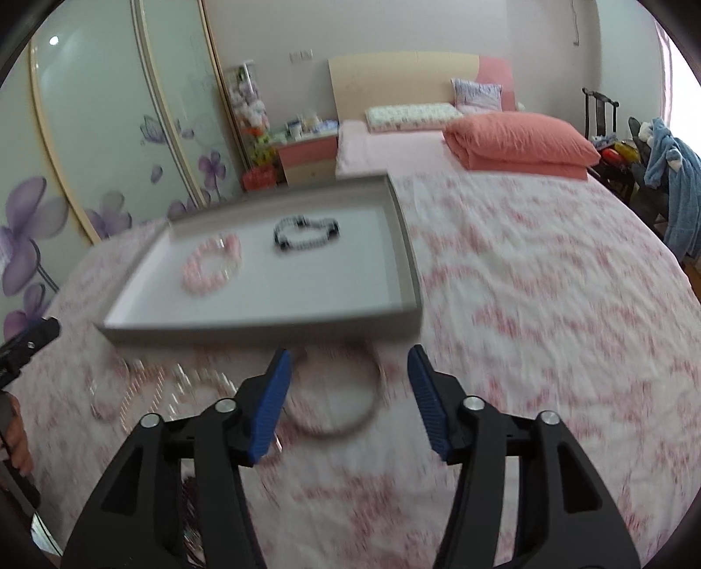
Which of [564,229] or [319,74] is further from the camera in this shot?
[319,74]

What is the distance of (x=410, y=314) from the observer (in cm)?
15.7

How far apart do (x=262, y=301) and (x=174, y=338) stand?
0.085 m

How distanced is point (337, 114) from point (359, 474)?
7.472 feet

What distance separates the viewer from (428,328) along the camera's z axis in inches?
7.20

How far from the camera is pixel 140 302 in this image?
255 mm

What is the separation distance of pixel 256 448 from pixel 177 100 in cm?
191.0

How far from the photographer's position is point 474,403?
73 millimetres

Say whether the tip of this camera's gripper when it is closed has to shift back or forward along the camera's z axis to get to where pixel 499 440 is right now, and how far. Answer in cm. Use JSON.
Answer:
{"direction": "back", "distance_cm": 7.2}

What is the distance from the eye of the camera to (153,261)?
11.83 inches

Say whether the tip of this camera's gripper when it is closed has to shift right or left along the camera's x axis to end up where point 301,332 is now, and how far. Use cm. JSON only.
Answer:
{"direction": "left", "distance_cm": 3.2}

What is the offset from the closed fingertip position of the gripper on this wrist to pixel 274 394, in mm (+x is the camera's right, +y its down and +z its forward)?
(-29, 4, -39)

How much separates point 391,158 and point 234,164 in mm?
1413

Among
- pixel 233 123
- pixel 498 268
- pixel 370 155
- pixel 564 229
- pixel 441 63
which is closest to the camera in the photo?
pixel 498 268

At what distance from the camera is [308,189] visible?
315 mm

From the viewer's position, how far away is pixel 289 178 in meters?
1.921

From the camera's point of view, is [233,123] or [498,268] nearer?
[498,268]

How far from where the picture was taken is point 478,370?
15.3 centimetres

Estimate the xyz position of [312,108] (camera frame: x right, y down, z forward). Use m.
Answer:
(-0.305, -1.412, 1.826)

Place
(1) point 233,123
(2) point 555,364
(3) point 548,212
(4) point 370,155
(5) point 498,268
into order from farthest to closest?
(1) point 233,123 → (4) point 370,155 → (3) point 548,212 → (5) point 498,268 → (2) point 555,364

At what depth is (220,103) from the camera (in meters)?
1.622

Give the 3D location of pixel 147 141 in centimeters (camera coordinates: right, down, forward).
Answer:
(-107.9, -75.9, 98.1)

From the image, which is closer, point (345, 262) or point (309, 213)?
point (345, 262)

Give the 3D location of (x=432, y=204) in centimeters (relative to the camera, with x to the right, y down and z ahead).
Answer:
(9.7, -9.4, 29.9)

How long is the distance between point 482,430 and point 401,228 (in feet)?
0.632

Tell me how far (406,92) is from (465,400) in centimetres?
221.3

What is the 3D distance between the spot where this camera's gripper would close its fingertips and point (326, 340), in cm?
5.0
